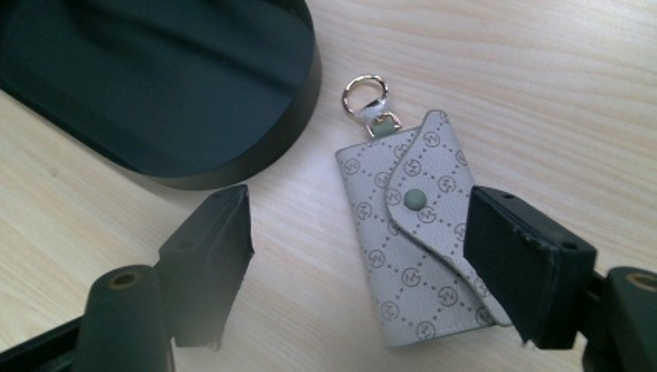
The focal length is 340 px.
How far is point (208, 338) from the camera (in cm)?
7.3
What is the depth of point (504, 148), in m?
0.18
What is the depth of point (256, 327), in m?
0.18
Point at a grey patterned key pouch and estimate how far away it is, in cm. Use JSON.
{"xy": [406, 177], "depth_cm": 16.1}
